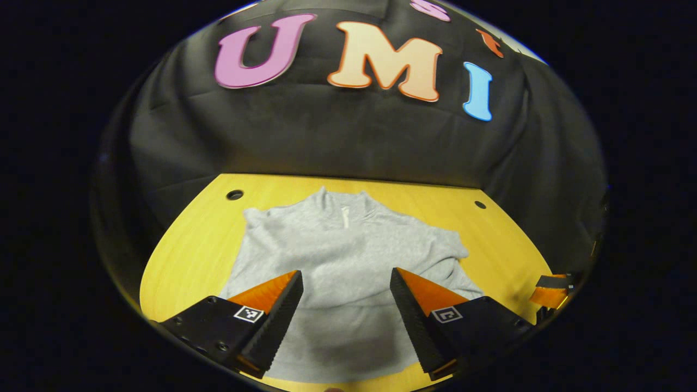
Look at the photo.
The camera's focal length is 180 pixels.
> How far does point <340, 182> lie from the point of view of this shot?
53.6 centimetres
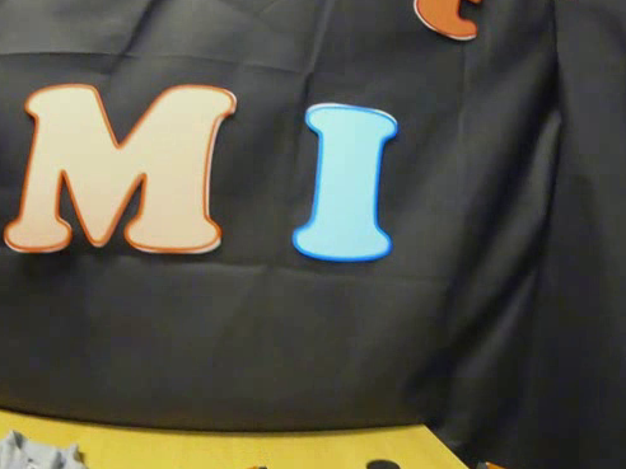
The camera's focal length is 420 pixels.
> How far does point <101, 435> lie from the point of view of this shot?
55.6 centimetres
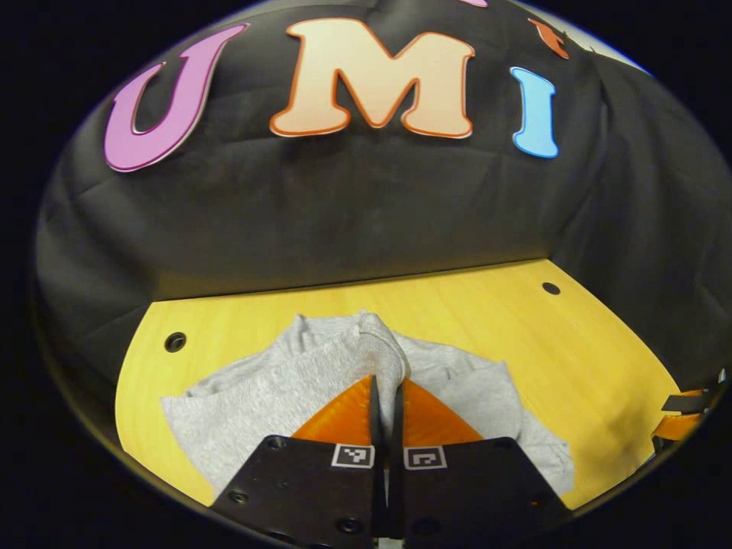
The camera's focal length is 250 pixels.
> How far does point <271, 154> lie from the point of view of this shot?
31.8 centimetres
